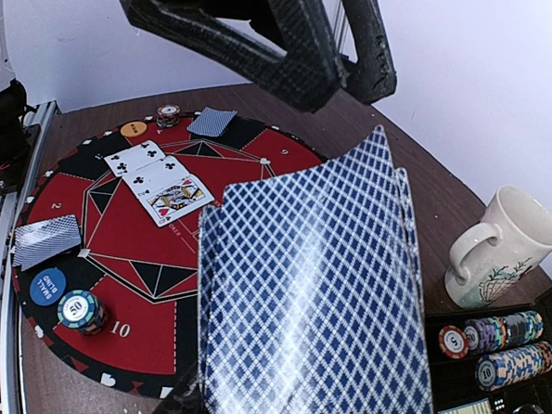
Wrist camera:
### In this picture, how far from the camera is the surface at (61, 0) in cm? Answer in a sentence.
The surface at (61, 0) lies at roughly 43.9 cm from the camera.

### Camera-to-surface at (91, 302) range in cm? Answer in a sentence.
The distance between the camera and the surface at (91, 302) comes out to 24.9 cm.

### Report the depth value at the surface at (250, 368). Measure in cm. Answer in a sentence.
The surface at (250, 368) has a depth from the camera of 7.4 cm.

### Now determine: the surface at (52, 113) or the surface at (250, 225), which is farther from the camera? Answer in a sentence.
Comparing the surface at (52, 113) with the surface at (250, 225), the object at greater depth is the surface at (52, 113).

